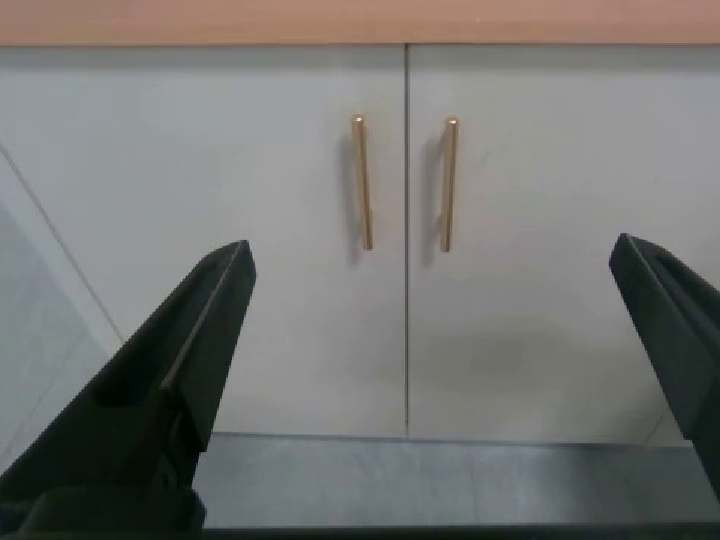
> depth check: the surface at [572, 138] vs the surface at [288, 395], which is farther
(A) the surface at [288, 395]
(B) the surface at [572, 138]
(A) the surface at [288, 395]
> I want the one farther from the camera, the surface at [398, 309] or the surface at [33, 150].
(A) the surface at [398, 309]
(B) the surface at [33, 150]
(A) the surface at [398, 309]
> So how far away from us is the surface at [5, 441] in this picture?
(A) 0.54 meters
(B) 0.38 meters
(A) 0.54 meters
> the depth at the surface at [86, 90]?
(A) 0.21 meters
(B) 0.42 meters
(B) 0.42 meters
